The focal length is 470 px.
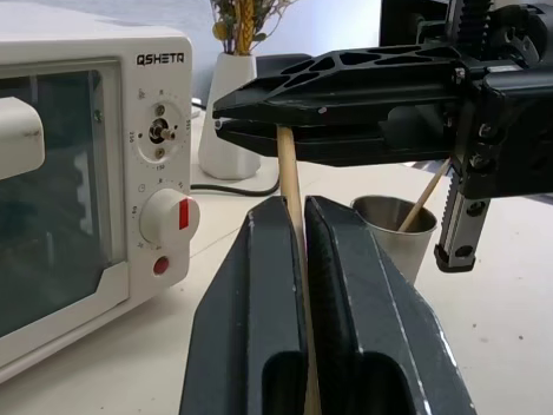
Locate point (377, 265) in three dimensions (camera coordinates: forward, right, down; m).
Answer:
(0.072, 0.015, 0.009)

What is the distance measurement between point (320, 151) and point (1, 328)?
0.621ft

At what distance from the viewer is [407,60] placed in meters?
0.129

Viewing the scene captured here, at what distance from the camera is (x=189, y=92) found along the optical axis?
27.3cm

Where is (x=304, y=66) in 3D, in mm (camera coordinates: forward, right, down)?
(134, 8, -41)

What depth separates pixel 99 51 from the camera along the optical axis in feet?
0.722

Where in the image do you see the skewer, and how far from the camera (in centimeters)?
(288,165), 11.7 centimeters

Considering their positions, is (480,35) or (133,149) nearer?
(480,35)

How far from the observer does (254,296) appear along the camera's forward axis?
0.214 ft

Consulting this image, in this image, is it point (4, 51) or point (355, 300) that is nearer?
point (355, 300)

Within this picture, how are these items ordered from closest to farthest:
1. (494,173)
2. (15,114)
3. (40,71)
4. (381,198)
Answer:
1. (494,173)
2. (15,114)
3. (40,71)
4. (381,198)

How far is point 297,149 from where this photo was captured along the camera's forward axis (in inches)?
5.13

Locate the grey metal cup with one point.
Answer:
[396,231]

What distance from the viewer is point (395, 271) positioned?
72 mm

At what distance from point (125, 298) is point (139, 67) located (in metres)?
0.141

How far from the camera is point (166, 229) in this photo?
283 millimetres

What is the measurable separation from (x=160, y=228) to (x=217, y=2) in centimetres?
36.3

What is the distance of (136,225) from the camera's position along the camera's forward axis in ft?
0.911

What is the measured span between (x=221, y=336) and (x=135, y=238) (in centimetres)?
23.0
